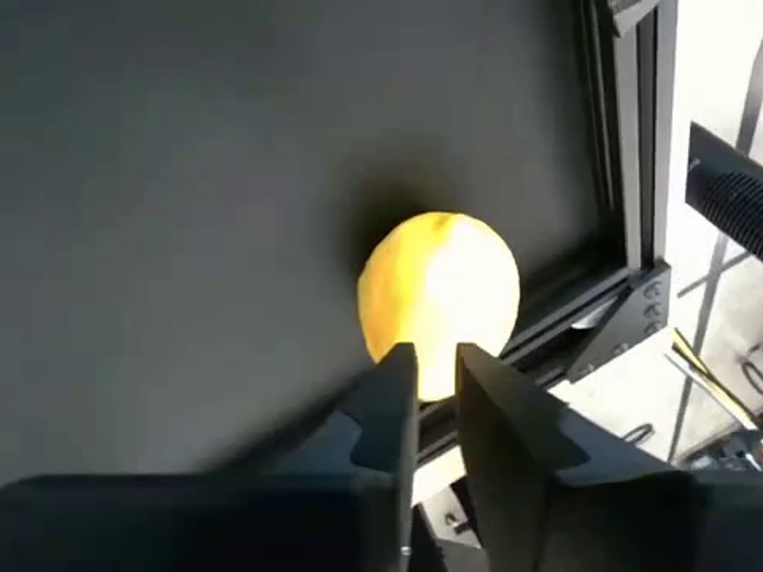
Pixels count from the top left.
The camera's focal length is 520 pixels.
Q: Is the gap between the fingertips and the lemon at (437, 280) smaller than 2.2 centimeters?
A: Nope
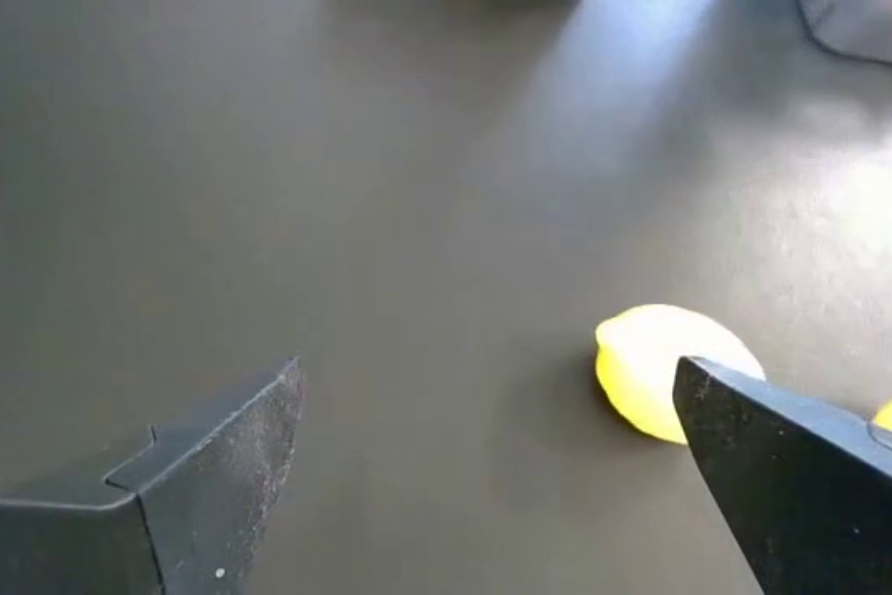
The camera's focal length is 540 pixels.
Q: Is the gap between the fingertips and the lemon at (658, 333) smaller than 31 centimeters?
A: Yep
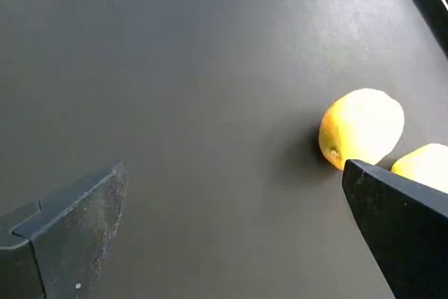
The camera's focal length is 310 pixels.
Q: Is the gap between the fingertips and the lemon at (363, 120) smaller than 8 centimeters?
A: Nope
